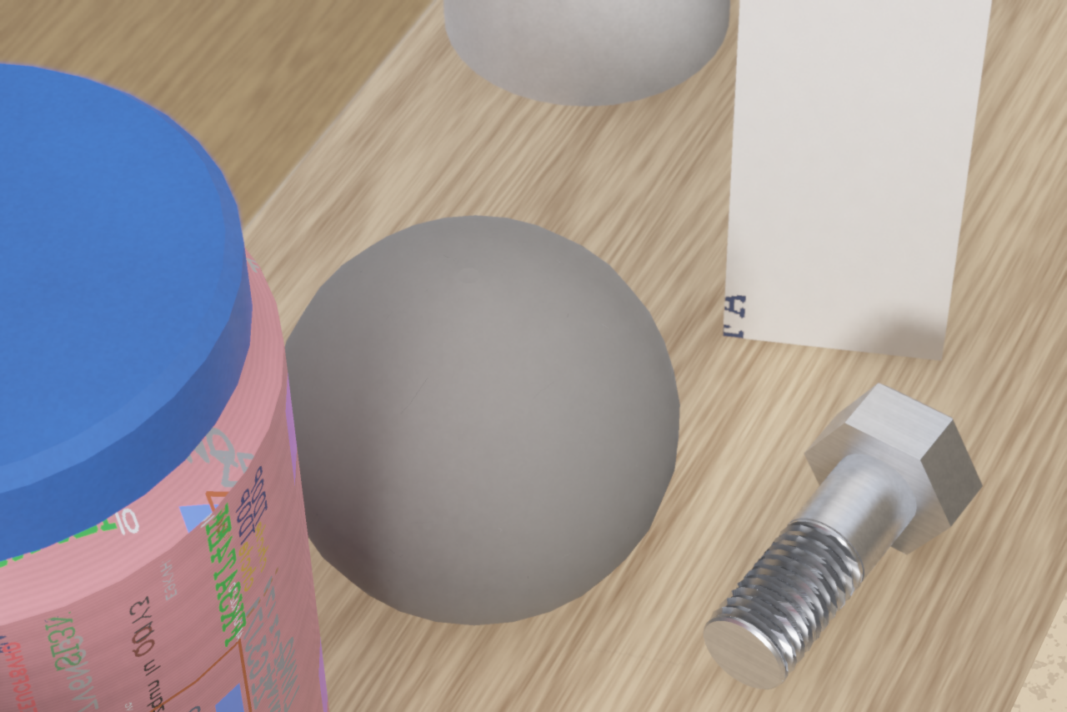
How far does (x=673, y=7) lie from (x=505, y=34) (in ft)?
0.112

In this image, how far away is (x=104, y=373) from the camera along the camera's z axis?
0.985 feet

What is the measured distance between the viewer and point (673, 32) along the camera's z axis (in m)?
0.532

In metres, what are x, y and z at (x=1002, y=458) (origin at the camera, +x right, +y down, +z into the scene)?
(0.083, 0.018, 0.473)

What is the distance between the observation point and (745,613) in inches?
16.75

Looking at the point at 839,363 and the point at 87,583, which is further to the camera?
the point at 839,363

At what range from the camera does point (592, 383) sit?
1.342 ft

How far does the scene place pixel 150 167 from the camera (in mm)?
324

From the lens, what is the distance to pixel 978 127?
533mm

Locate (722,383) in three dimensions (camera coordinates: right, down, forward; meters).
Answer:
(0.034, 0.005, 0.486)

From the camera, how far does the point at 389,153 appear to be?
0.530 m

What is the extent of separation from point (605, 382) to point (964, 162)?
0.083 meters

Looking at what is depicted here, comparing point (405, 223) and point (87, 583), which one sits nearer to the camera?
point (87, 583)

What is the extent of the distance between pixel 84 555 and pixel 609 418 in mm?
124

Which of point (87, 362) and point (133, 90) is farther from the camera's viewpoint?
point (133, 90)

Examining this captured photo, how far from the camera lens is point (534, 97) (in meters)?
0.540

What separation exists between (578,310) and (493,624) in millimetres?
65
